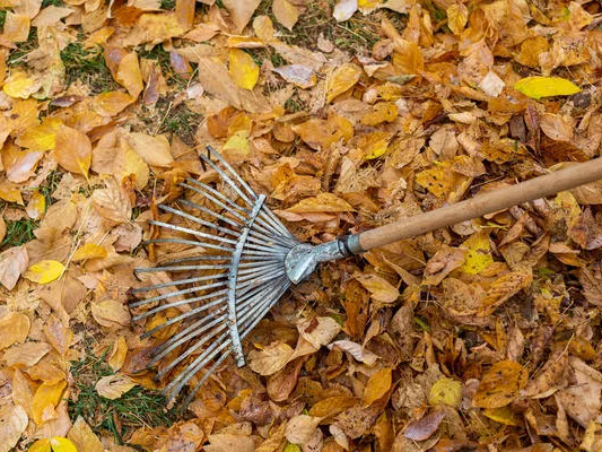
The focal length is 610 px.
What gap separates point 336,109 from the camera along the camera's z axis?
8.05 feet

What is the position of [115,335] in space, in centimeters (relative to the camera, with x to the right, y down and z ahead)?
(-67, 40, 223)

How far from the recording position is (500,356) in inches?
75.5

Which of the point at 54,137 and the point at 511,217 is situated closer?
the point at 511,217

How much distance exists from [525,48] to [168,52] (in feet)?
4.81

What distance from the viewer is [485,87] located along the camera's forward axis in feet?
7.60

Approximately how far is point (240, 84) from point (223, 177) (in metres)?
0.49

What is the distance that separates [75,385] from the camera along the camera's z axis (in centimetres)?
219

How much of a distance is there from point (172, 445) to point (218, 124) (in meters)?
1.21

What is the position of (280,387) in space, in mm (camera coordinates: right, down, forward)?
(-69, 551, 2088)

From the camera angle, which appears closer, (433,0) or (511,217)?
(511,217)

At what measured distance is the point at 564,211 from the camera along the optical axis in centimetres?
200

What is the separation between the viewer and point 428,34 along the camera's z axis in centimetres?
251

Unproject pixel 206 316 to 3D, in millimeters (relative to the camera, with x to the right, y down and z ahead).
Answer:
(-333, 319, 2144)

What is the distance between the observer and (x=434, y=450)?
6.20 feet

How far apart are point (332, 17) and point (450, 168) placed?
94 centimetres

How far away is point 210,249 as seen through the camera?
2.26m

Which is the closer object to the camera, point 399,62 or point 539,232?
point 539,232

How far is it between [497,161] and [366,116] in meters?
0.54

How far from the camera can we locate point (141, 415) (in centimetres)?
216

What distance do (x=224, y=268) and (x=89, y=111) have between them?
931mm
